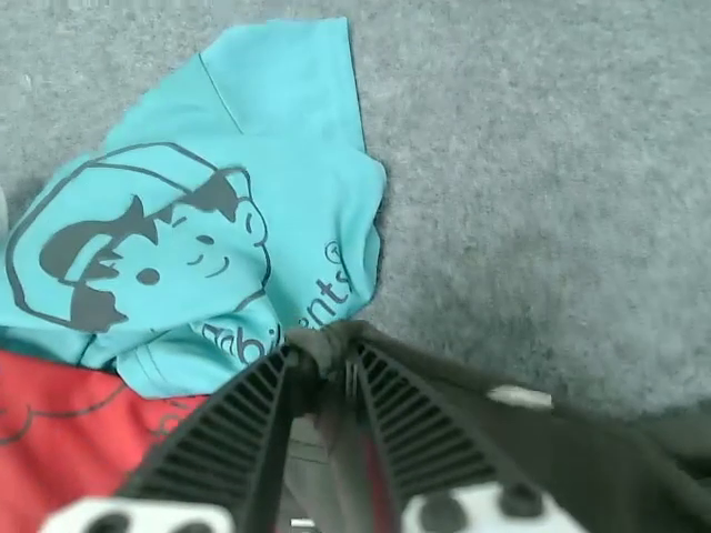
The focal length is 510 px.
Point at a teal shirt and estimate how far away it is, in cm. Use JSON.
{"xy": [190, 222], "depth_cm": 25.9}
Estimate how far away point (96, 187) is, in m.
0.264
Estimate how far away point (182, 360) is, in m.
0.225
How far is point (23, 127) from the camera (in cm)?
30.3
